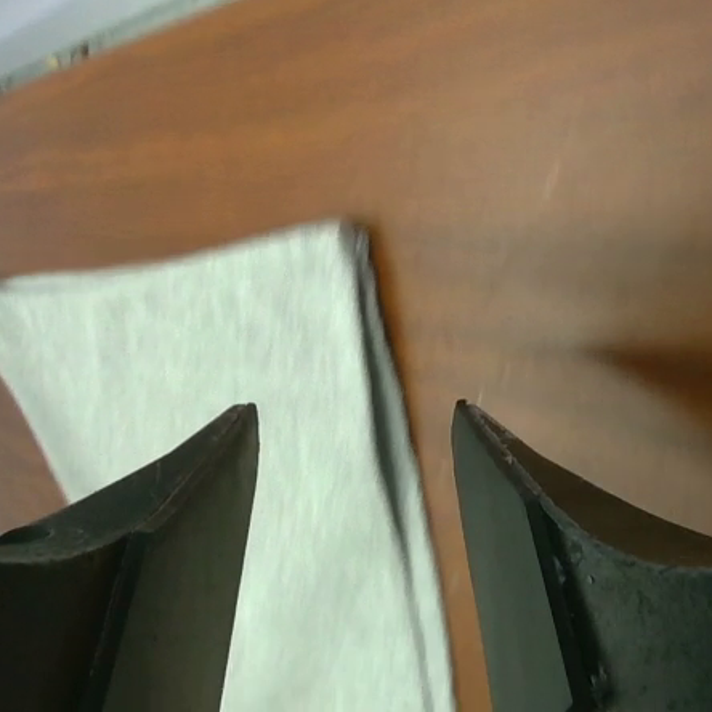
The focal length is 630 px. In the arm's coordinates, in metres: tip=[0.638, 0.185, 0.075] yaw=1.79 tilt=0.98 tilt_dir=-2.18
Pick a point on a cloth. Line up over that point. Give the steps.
Cloth: pixel (116, 360)
Spot straight below the gripper: (478, 371)
Offset right in the image ≈ -0.252 m
Offset up in the image ≈ -0.043 m
Image right, in the arm's axes = (cos(yaw), sin(yaw)) = (cos(1.79), sin(1.79)) = (-0.217, 0.976)
Image up, in the arm's axes = (-sin(yaw), cos(yaw)) = (-0.976, -0.217)
Move = offset right × image right + offset up × image up = -0.252 × (-0.217, 0.976) + (-0.043) × (-0.976, -0.217) = (0.097, -0.237) m
Target = tip + move = (0.638, 0.185) + (0.097, -0.237) = (0.735, -0.052) m
Distance to move = √(0.097² + (-0.237)²) = 0.256 m
Lined up to begin with (within 0.02 m)? 0.256 ≥ 0.02, so no
